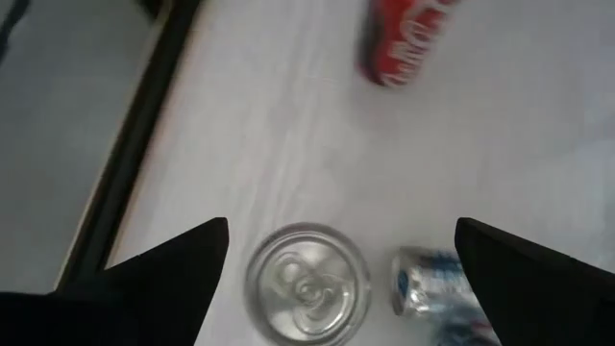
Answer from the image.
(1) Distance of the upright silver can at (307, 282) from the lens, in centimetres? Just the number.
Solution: 13.9
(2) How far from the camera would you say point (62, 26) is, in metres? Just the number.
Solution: 1.027
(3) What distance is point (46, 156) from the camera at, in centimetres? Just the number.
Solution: 93.3
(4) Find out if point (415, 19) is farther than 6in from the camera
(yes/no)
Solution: yes
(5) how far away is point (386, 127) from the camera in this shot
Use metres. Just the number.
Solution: 0.285
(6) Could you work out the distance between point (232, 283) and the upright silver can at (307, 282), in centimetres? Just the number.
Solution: 13.8
